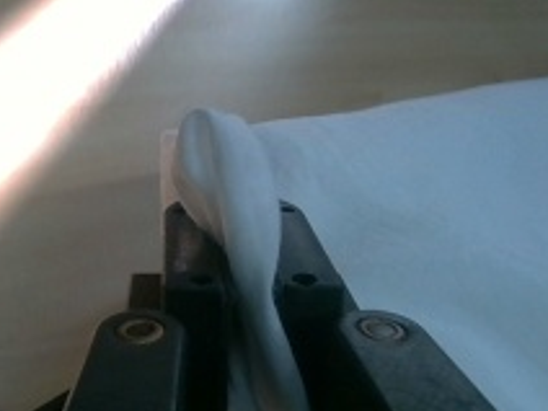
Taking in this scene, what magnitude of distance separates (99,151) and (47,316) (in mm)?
64

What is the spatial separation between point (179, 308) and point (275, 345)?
0.59 inches

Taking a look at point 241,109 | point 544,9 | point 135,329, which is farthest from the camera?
point 544,9

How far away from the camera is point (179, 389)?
0.206 feet

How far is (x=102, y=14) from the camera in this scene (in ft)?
0.742

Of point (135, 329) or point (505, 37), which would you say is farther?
point (505, 37)

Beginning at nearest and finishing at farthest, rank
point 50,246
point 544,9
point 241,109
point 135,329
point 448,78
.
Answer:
point 135,329
point 50,246
point 241,109
point 448,78
point 544,9

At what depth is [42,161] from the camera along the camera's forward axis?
6.89 inches

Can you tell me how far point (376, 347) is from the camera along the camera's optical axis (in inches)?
2.82

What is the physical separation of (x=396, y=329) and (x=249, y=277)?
0.078 ft

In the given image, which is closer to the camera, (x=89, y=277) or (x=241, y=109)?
(x=89, y=277)

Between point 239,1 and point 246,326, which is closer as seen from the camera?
point 246,326

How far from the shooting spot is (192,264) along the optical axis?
0.088 meters

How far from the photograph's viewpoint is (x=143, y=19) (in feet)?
0.773

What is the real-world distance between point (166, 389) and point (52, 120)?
14.9 cm

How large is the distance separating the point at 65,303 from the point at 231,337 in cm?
8.5

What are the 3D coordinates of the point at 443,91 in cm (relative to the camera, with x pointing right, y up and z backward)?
(8.4, 5.8, -30.8)

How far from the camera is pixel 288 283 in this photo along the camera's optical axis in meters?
0.083

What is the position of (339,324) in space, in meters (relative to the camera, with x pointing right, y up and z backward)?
(0.008, -0.016, -0.076)

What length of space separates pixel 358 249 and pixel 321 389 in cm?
11.5

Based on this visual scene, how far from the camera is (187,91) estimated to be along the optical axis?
0.731ft

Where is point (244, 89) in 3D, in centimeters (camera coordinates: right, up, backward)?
(-1.3, 4.9, -24.0)

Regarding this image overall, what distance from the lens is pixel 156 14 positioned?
0.241 metres
